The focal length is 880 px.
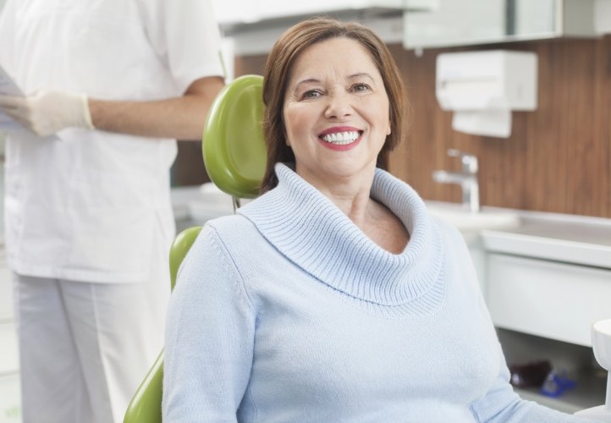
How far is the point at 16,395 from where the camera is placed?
2.88m

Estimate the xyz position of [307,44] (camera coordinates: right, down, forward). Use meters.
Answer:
(0.00, -0.26, 1.37)

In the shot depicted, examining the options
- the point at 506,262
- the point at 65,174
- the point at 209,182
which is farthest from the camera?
the point at 209,182

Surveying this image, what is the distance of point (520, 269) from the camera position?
2.48 m

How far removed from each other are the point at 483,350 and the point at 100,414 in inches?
39.1

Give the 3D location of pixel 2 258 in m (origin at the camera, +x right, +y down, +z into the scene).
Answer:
(-0.98, 0.15, 2.84)

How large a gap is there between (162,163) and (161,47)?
26 cm

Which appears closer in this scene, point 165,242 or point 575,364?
point 165,242

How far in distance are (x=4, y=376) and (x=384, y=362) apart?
202cm

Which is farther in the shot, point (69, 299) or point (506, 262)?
point (506, 262)

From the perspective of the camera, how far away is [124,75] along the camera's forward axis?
192cm

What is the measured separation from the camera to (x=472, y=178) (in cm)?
303

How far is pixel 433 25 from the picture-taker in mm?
2822

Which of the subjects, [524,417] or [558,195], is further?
[558,195]

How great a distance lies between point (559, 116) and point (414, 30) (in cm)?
55

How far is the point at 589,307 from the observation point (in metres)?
2.31

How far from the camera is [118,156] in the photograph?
192 centimetres

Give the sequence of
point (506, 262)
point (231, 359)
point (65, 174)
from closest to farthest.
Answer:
1. point (231, 359)
2. point (65, 174)
3. point (506, 262)

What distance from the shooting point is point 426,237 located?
4.42ft

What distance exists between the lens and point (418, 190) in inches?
131

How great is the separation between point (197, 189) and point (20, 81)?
211cm

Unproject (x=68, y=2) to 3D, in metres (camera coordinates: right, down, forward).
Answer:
(-0.51, -0.45, 1.88)

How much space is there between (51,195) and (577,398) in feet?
5.30
